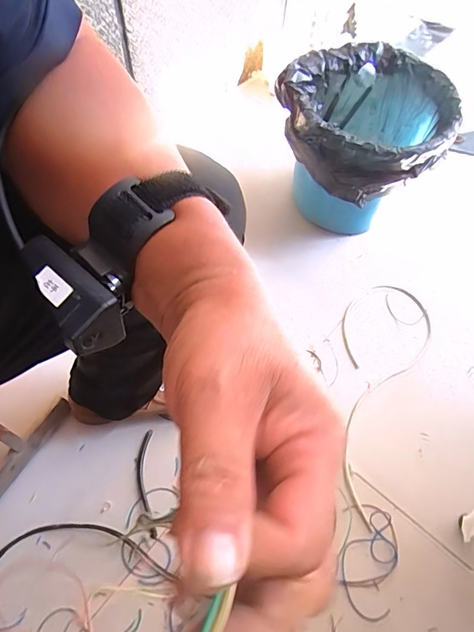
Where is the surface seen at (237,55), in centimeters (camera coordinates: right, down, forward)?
(0.0, -64.1, 104.0)

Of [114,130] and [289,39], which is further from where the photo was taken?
[289,39]

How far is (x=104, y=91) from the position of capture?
0.246m

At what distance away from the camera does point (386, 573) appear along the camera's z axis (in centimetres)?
59.3

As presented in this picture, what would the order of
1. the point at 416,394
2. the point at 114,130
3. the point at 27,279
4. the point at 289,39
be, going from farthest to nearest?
1. the point at 289,39
2. the point at 416,394
3. the point at 27,279
4. the point at 114,130

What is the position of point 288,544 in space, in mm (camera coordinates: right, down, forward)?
(17, 74, 138)

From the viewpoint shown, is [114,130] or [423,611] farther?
[423,611]

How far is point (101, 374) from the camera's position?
0.552 metres

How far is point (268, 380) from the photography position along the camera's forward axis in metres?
0.158

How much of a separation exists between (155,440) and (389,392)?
398 mm

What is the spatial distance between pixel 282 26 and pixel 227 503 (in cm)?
137.0

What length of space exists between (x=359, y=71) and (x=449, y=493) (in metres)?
0.726

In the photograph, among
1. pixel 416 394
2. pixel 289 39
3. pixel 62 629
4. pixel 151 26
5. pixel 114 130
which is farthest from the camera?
pixel 289 39

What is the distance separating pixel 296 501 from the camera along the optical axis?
0.467 ft

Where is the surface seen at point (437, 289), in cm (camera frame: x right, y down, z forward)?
(49.8, -6.7, 105.5)

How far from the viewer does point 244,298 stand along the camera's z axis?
18.6 centimetres

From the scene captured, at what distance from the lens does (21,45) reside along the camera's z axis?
0.717ft

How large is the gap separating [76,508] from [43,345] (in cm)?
35.3

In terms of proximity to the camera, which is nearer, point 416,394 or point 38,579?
point 38,579

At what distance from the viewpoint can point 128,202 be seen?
0.218 metres

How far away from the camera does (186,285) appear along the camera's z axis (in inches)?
8.00

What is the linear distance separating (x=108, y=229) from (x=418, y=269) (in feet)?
3.419
